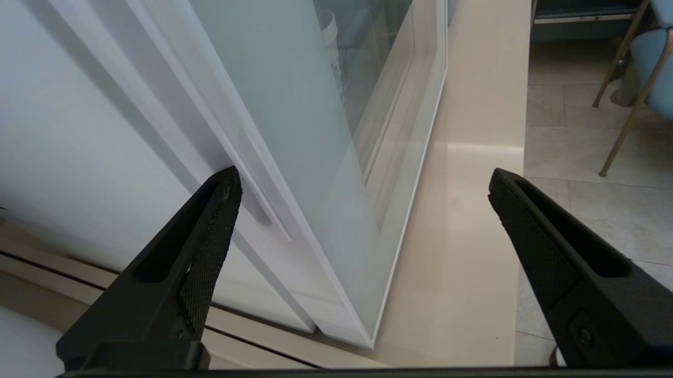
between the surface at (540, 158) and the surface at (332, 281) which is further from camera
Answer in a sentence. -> From the camera's viewpoint, the farther of the surface at (540, 158) and the surface at (332, 281) is the surface at (540, 158).
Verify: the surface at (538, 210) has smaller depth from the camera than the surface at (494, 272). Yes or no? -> Yes
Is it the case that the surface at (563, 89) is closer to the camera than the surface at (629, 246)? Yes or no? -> No
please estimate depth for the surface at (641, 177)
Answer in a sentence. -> The range from the camera to the surface at (641, 177) is 4.5 feet.
